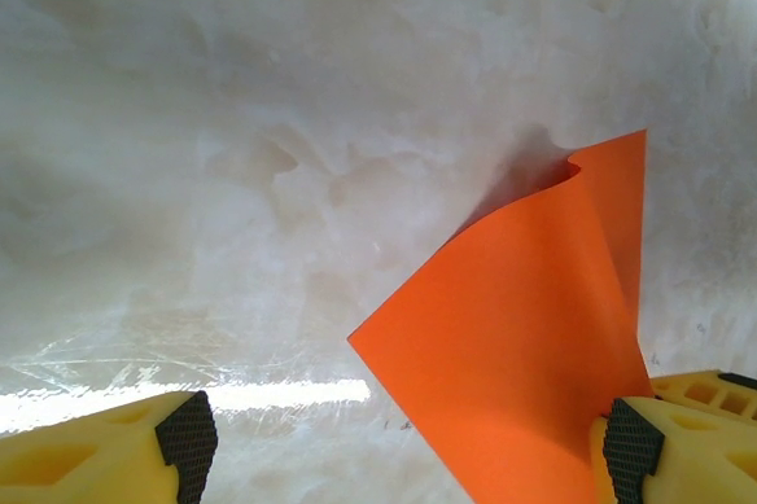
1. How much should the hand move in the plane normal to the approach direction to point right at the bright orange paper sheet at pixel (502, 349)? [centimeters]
You'd move 3.5 cm right and 5.4 cm down.
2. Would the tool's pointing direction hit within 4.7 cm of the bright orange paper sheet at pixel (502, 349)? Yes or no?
no
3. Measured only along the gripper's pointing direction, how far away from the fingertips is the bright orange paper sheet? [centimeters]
Estimated 8.8 cm.
